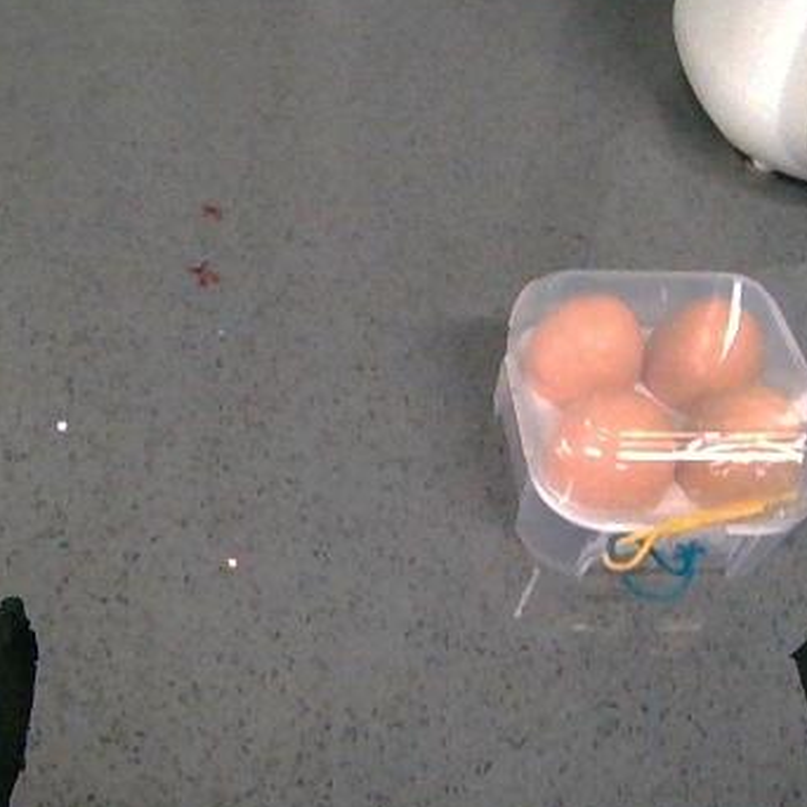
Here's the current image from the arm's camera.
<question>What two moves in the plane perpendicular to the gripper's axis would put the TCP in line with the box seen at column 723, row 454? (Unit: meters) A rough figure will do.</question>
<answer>Move the gripper 0.12 meters right and 0.09 meters down.</answer>
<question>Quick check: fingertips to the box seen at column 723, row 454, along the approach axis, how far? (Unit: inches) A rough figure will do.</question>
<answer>Looks like 7 inches.</answer>
